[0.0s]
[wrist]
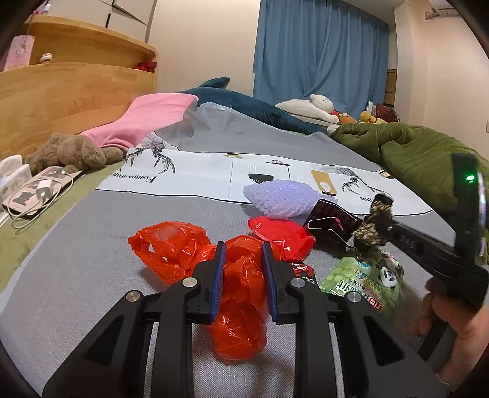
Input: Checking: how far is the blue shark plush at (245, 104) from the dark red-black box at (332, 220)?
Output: Roughly 37.8 in.
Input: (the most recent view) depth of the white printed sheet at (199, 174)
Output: Depth: 15.6 in.
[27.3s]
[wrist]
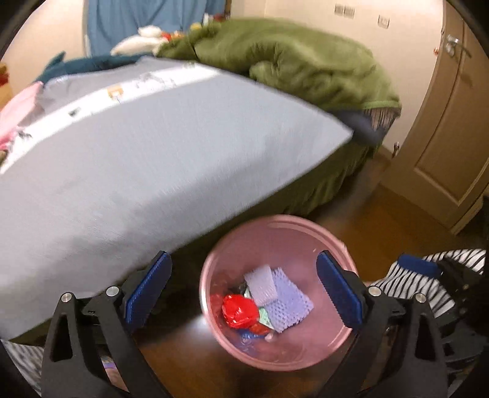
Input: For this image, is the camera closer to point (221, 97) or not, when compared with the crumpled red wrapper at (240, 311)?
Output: No.
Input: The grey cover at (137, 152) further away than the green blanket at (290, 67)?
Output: No.
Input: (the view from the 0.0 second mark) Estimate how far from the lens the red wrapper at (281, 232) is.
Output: Around 8.5 in.
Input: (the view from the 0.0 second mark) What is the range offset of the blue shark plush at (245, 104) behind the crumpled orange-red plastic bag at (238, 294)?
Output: 35.0 in.
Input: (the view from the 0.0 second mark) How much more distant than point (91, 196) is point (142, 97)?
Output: Estimated 21.2 in.
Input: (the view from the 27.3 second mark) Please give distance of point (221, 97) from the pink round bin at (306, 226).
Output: Around 13.7 in.
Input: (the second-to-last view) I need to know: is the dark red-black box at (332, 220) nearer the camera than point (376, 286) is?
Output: No.
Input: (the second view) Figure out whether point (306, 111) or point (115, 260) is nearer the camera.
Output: That would be point (115, 260).
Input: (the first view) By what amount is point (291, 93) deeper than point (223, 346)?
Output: 62.0 in, approximately.
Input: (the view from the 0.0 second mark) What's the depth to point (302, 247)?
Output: Approximately 8.2 in.
